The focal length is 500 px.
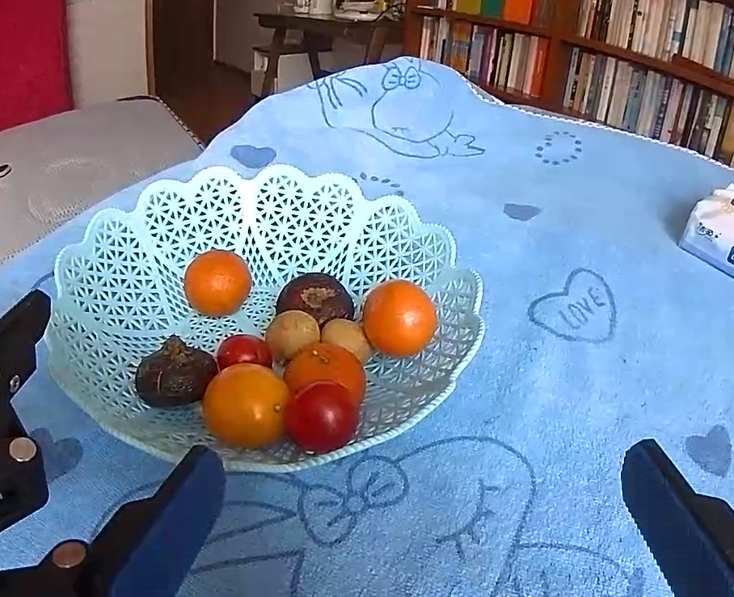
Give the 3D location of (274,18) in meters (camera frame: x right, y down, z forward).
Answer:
(-0.577, -1.620, 2.540)

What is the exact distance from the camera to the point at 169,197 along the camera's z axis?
0.287 metres

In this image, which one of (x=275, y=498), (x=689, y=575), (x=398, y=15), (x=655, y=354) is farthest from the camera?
(x=398, y=15)

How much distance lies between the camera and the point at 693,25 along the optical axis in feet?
3.258

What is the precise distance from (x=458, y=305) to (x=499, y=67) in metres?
1.713

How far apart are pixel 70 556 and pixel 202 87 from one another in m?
4.479

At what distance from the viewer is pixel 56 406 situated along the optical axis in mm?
211

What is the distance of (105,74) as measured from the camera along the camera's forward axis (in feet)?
9.596

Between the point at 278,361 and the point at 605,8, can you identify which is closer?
the point at 278,361

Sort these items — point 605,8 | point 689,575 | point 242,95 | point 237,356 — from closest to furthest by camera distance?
1. point 689,575
2. point 237,356
3. point 605,8
4. point 242,95

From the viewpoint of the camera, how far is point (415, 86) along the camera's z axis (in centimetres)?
48.4

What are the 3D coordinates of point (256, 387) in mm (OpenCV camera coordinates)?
(-45, 36, 197)

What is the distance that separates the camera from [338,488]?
0.659 feet

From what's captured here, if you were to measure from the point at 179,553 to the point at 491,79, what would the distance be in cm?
191.1

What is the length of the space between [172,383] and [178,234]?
0.398 ft

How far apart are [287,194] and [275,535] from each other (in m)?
0.211

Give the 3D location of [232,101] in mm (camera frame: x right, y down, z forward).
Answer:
(-1039, -1469, 3453)

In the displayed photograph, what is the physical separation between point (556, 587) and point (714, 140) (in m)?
1.369

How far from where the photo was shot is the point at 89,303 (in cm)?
23.1

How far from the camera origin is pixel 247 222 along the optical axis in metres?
0.313

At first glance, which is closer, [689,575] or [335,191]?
[689,575]

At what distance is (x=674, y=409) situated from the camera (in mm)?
237
